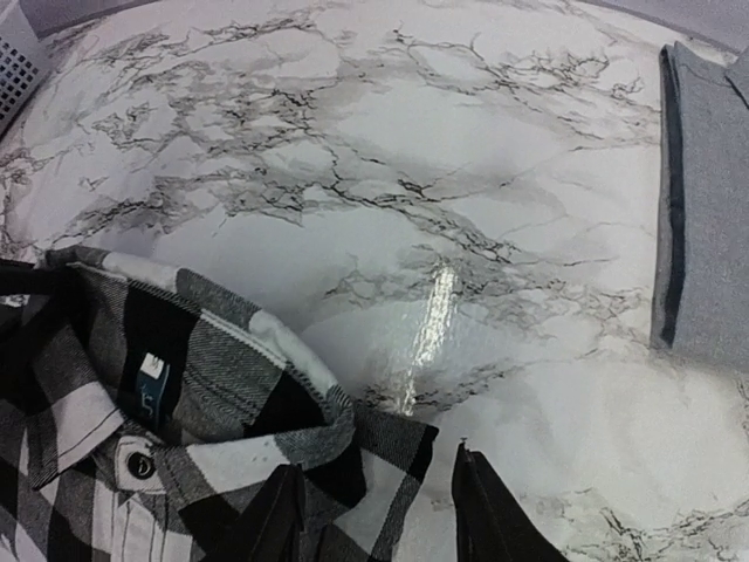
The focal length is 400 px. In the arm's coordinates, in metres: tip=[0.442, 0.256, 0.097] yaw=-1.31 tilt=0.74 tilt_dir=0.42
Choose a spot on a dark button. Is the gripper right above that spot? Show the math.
Dark button: at (142, 467)
Spot straight below the gripper: (393, 445)
Offset right in the image ≈ -0.099 m
Offset up in the image ≈ -0.012 m
Image right, in the arm's axes = (cos(yaw), sin(yaw)) = (cos(-1.31), sin(-1.31)) = (0.258, -0.966)
Image up, in the arm's axes = (-sin(yaw), cos(yaw)) = (0.966, 0.258)
Move = offset right × image right + offset up × image up = -0.099 × (0.258, -0.966) + (-0.012) × (0.966, 0.258) = (-0.037, 0.093) m
Target = tip + move = (0.442, 0.256) + (-0.037, 0.093) = (0.405, 0.349) m
Distance to move = √((-0.037)² + 0.093²) = 0.100 m
Lined up (within 0.02 m)? 0.100 ≥ 0.02, so no
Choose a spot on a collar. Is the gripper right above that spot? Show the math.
Collar: at (71, 410)
Spot straight below the gripper: (393, 445)
Offset right in the image ≈ -0.136 m
Offset up in the image ≈ 0.008 m
Image right, in the arm's axes = (cos(yaw), sin(yaw)) = (cos(-1.31), sin(-1.31)) = (0.258, -0.966)
Image up, in the arm's axes = (-sin(yaw), cos(yaw)) = (0.966, 0.258)
Move = offset right × image right + offset up × image up = -0.136 × (0.258, -0.966) + 0.008 × (0.966, 0.258) = (-0.027, 0.133) m
Target = tip + move = (0.442, 0.256) + (-0.027, 0.133) = (0.415, 0.389) m
Distance to move = √((-0.027)² + 0.133²) = 0.136 m
Lined up (within 0.02 m)? 0.136 ≥ 0.02, so no
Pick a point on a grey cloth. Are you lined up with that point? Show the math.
Grey cloth: at (700, 299)
Spot straight below the gripper: (393, 445)
Offset right in the image ≈ 0.148 m
Offset up in the image ≈ 0.052 m
Image right, in the arm's axes = (cos(yaw), sin(yaw)) = (cos(-1.31), sin(-1.31)) = (0.258, -0.966)
Image up, in the arm's axes = (-sin(yaw), cos(yaw)) = (0.966, 0.258)
Move = offset right × image right + offset up × image up = 0.148 × (0.258, -0.966) + 0.052 × (0.966, 0.258) = (0.088, -0.130) m
Target = tip + move = (0.442, 0.256) + (0.088, -0.130) = (0.530, 0.126) m
Distance to move = √(0.088² + (-0.130)²) = 0.157 m
Lined up (within 0.02 m)? 0.157 ≥ 0.02, so no
